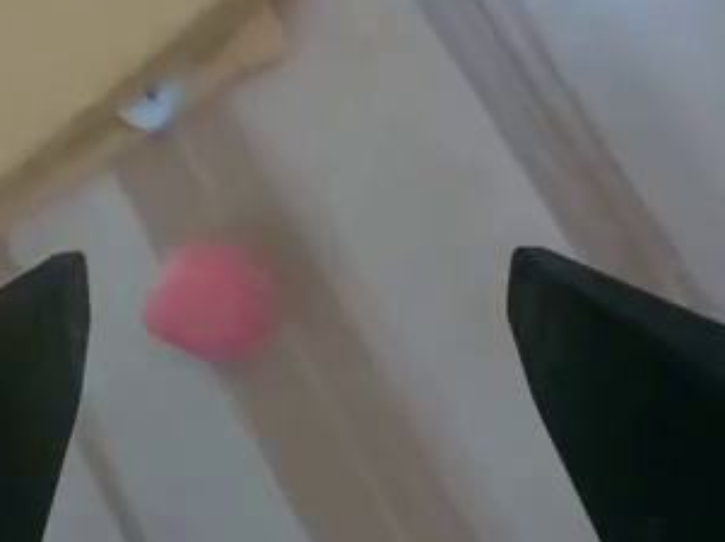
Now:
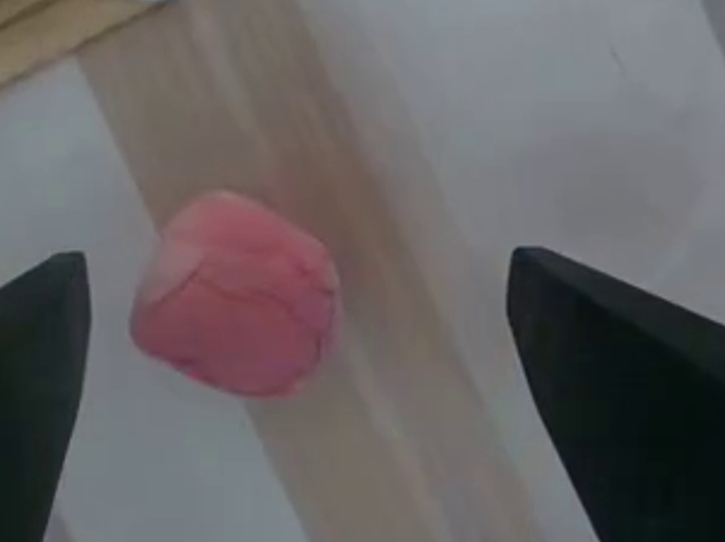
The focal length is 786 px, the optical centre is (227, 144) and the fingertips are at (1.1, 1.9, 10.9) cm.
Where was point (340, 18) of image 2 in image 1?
[265, 132]
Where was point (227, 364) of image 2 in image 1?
[198, 335]
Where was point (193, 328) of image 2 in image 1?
[177, 314]
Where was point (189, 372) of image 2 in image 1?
[177, 346]
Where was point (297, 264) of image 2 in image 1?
[249, 284]
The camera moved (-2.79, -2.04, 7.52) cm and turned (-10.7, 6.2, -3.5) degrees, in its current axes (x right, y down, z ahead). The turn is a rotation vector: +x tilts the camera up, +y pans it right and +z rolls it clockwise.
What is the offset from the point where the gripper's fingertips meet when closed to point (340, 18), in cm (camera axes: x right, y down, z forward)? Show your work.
Match in image 1: (265, 132)
Lens distortion: small
With the camera's turn undone = (265, 132) rotated by (10.7, -6.2, 3.5) degrees = (185, -17)
Shift in x = 185 - 340 = -155 px
Pixels from centre = 185 - 227 = -42 px
Depth = (focal length · move right - pixels from centre · move ahead) / shift = (786 · (-2.79) - (-42) · 7.52) / (-155) = (-2192.94 - (-315.84)) / (-155) = -1877.1 / (-155) = 12.1 cm
Right of the camera = (x - centre x) · depth / focal length = (340 - 227) · 12.1 / 786 = 1.7 cm
Down from the camera = (y - centre y) · depth / focal length = (18 - 144) · 12.1 / 786 = -1.9 cm
From the fingertips = (right, down, depth) - fingertips = (1.7, -1.9, 12.1) - (1.1, 1.9, 10.9) = (0.6, -3.8, 1.2) cm
Between the fingers? no
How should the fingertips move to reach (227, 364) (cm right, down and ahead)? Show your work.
Match in image 1: (198, 335)
Lens distortion: small
With the camera's turn undone = (198, 335) rotated by (10.7, -6.2, 3.5) degrees = (107, 181)
Shift in y = 181 - 364 = -183 px
Pixels from centre = 181 - 144 = 37 px
Depth = (focal length · move down - pixels from centre · move ahead) / shift = (786 · (-2.04) - 37 · 7.52) / (-183) = (-1603.44 - 278.24) / (-183) = -1881.68 / (-183) = 10.3 cm
Right of the camera = (x - centre x) · depth / focal length = (227 - 227) · 10.3 / 786 = 0.0 cm
Down from the camera = (y - centre y) · depth / focal length = (364 - 144) · 10.3 / 786 = 2.9 cm
From the fingertips = (right, down, depth) - fingertips = (0.0, 2.9, 10.3) - (1.1, 1.9, 10.9) = (-1.1, 1.0, -0.6) cm
Between the fingers? yes
